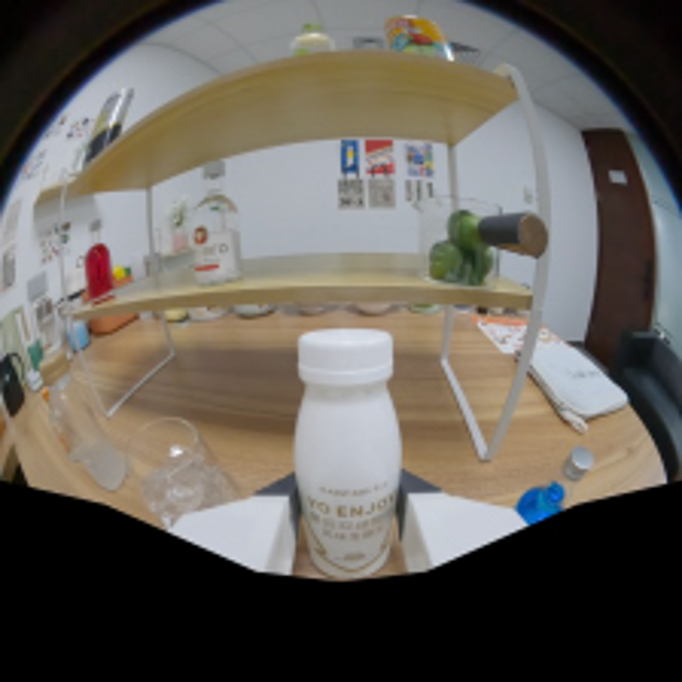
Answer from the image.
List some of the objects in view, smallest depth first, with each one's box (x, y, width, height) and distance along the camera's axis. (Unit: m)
1. green fruit: [457, 213, 27, 40]; 0.134 m
2. clear drinking glass: [128, 417, 109, 113]; 0.135 m
3. green fruit: [472, 247, 21, 39]; 0.137 m
4. glass jar: [417, 195, 85, 94]; 0.141 m
5. green fruit: [429, 241, 34, 39]; 0.145 m
6. silver metal cap: [204, 158, 21, 22]; 0.151 m
7. clear glass bottle: [192, 161, 52, 125]; 0.159 m

